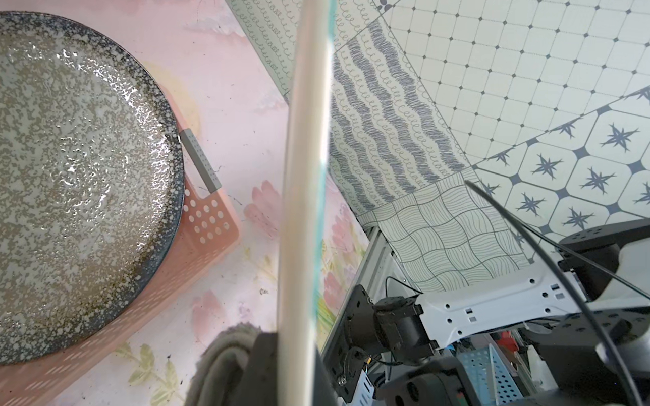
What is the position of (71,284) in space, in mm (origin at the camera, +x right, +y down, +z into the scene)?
(-237, 71, 301)

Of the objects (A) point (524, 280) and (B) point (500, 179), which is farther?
(B) point (500, 179)

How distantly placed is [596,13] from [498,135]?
23.1 centimetres

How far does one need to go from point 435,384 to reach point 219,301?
33.6 cm

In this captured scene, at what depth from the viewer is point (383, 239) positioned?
34.88 inches

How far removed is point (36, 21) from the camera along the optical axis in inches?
9.43

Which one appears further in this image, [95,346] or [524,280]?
[524,280]

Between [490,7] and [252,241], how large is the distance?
1.884 ft

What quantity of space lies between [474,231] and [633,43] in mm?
408

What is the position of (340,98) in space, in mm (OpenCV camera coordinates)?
(33, -234, 793)

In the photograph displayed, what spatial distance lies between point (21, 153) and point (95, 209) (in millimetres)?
81

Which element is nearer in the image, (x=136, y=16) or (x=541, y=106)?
(x=136, y=16)

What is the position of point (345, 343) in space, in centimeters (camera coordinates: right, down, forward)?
(2.9, 21.6, 61.2)

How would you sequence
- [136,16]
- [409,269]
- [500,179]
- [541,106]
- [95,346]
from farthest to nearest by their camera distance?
[409,269], [500,179], [541,106], [136,16], [95,346]

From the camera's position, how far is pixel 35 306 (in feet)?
0.902

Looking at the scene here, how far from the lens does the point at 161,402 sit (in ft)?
1.160

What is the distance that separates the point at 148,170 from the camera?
36.6 centimetres

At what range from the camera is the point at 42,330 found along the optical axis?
0.915 ft

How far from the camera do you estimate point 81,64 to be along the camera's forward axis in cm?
28.6

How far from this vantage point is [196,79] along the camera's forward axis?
55.1cm

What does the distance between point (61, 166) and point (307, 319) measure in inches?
12.86

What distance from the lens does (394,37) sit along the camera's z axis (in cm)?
70.0

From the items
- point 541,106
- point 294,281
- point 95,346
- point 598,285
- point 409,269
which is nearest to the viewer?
point 294,281
